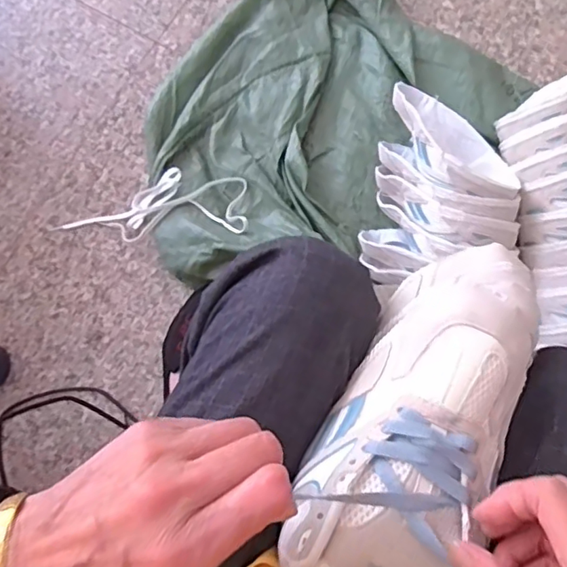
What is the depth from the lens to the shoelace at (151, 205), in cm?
79.0
